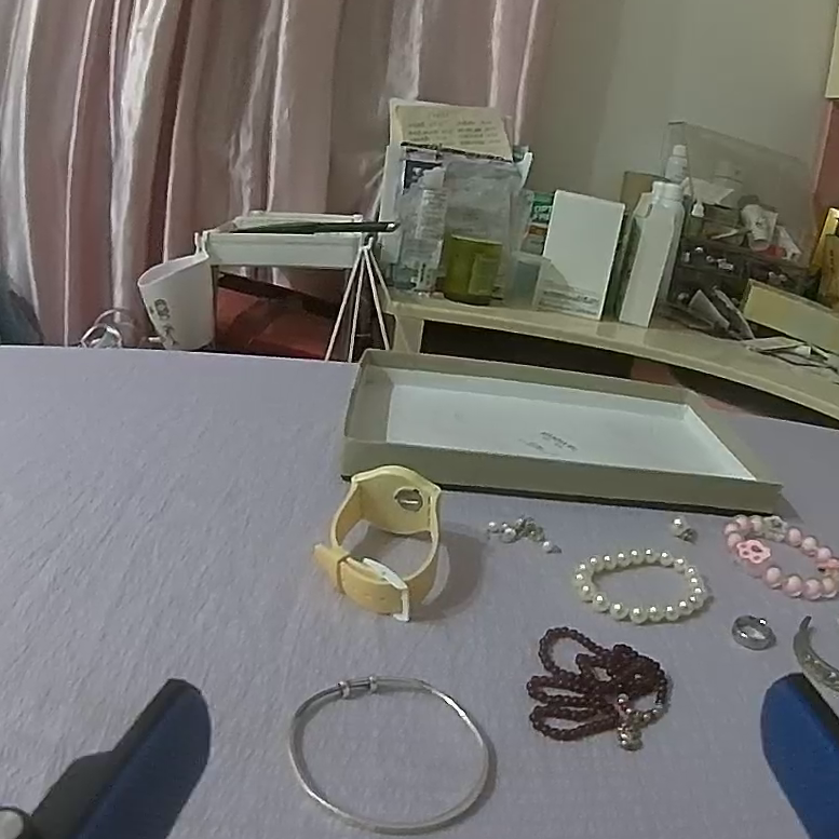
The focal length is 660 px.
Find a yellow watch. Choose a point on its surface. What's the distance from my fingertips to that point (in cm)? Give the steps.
Where the fingertips would meet: at (487, 675), depth ~ 13.1 cm
Yellow watch: at (398, 501), depth ~ 33.7 cm
Ahead = object depth - fingertip depth = 33.7 - 13.1 = 20.6 cm
Right of the fingertips ~ -4.6 cm
Down from the fingertips ~ -3.5 cm
Distance = sqrt(ahead**2 + right**2 + down**2) = sqrt(20.6**2 + (-4.6)**2 + (-3.5)**2) = 21.4 cm
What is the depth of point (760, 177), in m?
1.198
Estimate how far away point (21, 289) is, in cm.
100.8
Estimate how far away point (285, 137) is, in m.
0.990
